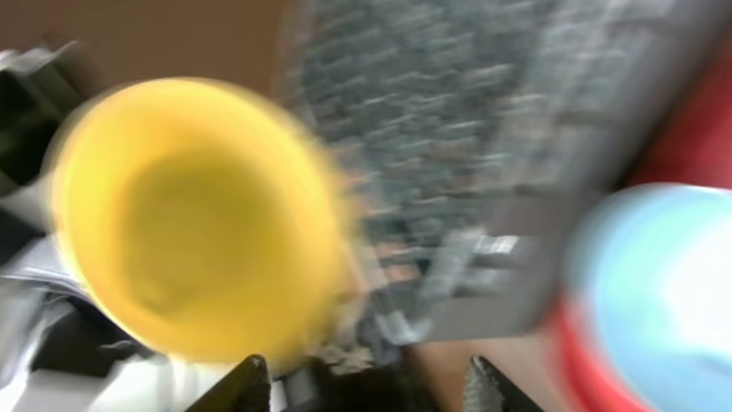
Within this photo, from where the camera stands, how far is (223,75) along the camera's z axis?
74.3 cm

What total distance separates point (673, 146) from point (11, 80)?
33.4cm

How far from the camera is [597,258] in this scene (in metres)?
0.259

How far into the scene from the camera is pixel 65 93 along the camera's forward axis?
191 mm

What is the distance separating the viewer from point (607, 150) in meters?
0.263

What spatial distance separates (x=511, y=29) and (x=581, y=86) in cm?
15.0

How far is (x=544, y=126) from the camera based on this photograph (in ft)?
0.797

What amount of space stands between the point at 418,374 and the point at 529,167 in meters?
0.332

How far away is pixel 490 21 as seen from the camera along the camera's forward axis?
15.10 inches

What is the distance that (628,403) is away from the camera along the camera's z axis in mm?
290

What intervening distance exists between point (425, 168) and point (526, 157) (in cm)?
18.2

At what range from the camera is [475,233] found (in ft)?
0.941

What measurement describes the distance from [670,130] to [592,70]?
0.073 metres

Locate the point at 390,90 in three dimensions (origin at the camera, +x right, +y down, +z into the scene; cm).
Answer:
(2.7, -12.8, 49.6)

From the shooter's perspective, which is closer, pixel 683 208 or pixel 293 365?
pixel 683 208

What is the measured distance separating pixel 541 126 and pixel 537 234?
0.287 feet

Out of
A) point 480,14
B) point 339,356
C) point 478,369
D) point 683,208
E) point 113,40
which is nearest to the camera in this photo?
point 478,369

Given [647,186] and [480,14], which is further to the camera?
[480,14]

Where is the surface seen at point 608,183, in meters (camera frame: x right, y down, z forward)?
(0.154, -0.014, 0.281)

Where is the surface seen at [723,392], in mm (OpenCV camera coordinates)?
(185, 96, 227)

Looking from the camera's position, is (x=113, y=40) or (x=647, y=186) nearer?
(x=647, y=186)

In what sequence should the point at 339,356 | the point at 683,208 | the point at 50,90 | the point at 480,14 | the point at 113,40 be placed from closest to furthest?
the point at 50,90 → the point at 683,208 → the point at 480,14 → the point at 339,356 → the point at 113,40

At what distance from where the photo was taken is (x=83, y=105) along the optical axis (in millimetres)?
196
